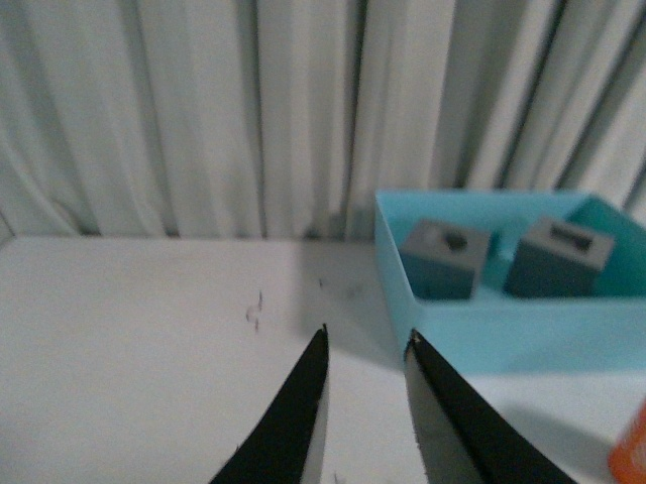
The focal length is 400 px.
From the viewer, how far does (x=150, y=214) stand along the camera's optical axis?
0.587 m

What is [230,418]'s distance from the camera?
36.6 centimetres

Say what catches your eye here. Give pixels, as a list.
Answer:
- box (505, 327)

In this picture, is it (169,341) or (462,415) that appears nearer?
(462,415)

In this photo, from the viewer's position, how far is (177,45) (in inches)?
17.47

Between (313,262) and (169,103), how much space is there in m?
0.276

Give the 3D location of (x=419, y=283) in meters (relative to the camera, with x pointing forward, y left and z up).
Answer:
(0.458, -0.110, -0.041)

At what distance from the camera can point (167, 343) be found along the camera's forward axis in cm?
44.0

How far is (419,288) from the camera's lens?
1.512ft

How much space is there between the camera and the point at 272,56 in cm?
45.3

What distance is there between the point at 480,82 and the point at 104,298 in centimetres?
54.4

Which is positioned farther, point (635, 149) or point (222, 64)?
point (635, 149)

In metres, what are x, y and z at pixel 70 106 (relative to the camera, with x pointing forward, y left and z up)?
(0.478, 0.302, 0.170)

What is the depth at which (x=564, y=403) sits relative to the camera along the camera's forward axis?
38.7 centimetres

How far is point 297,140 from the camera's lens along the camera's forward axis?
51.7cm

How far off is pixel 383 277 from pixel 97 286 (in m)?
0.365

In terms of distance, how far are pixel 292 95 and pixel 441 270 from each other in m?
0.267

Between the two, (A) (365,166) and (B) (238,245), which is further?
(B) (238,245)
